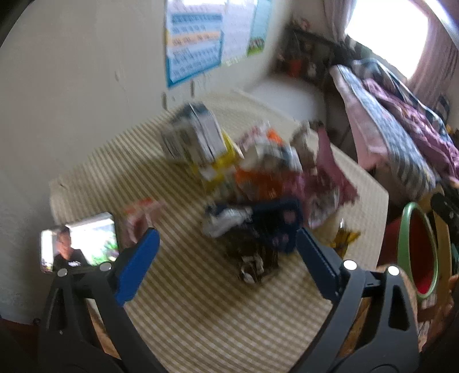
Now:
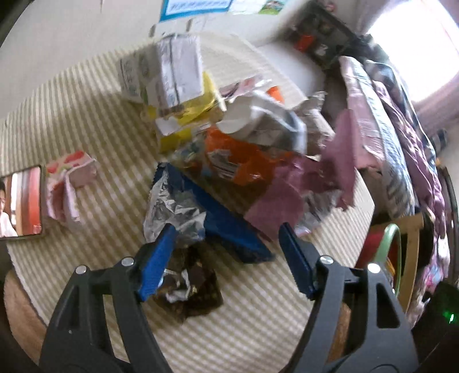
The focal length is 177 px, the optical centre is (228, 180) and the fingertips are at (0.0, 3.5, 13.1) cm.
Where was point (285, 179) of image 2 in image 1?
[290, 189]
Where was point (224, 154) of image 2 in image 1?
[248, 185]
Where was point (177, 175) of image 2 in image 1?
[221, 205]
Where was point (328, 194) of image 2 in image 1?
[330, 194]
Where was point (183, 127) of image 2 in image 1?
[219, 173]
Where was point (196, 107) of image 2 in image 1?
[224, 158]
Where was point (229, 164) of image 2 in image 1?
[253, 190]
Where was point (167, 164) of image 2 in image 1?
[213, 200]
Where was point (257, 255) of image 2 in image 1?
[290, 248]
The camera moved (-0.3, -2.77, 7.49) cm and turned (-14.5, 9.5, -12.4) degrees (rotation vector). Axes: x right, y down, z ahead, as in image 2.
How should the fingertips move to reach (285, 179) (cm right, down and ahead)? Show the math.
Match in image 1: (290, 189)
Lens distortion: small
Corrected for the turn = (290, 189) rotated by (14.5, -9.5, 12.4) degrees = (261, 154)
Parallax in y = 154 - 179 = -25 px
Pixels from centre = 154 - 180 = -26 px
Depth = (focal length · move down - pixels from centre · move ahead) / parallax = (177 · (-2.77) - (-26) · 7.49) / (-25) = (-490.29 - (-194.74)) / (-25) = -295.55 / (-25) = 11.8 cm
Right of the camera = (x - centre x) · depth / focal length = (285 - 228) · 11.8 / 177 = 3.8 cm
Down from the camera = (y - centre y) · depth / focal length = (179 - 180) · 11.8 / 177 = -0.1 cm
Offset = (right, down, depth) - fingertips = (3.8, -0.1, 11.8) - (0.0, 3.5, 13.1) = (3.8, -3.6, -1.3) cm
Is that point where the fingertips would close? no
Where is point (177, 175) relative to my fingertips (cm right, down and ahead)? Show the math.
Match in image 1: (221, 205)
Lens distortion: small
Corrected for the turn = (221, 205) rotated by (14.5, -9.5, 12.4) degrees = (191, 155)
Parallax in y = 155 - 175 = -20 px
Pixels from centre = 155 - 180 = -25 px
Depth = (focal length · move down - pixels from centre · move ahead) / parallax = (177 · (-2.77) - (-25) · 7.49) / (-20) = (-490.29 - (-187.25)) / (-20) = -303.04 / (-20) = 15.2 cm
Right of the camera ≈ -4.6 cm
Down from the camera ≈ -0.4 cm
Offset = (right, down, depth) - fingertips = (-4.6, -0.4, 15.2) - (0.0, 3.5, 13.1) = (-4.6, -3.9, 2.1) cm
Is that point where the fingertips would close? no
